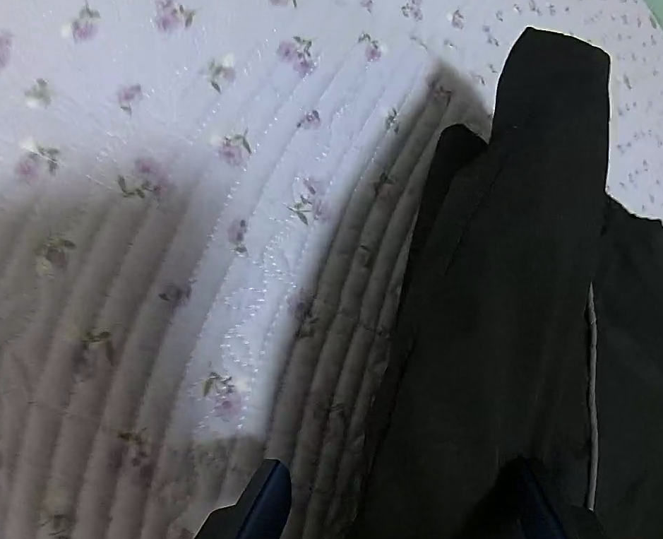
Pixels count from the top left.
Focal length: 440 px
Query: Camera distance of the flowered quilt @ 98,152?
Result: 14.3 cm
Query: Camera distance of the spot at 637,25?
Result: 44.3 cm
Query: Camera distance of the spot at 428,20?
Result: 24.5 cm
Query: Camera distance of the spot at 390,528?
Result: 10.2 cm
Query: Camera distance of the spot at 133,409?
Result: 13.2 cm
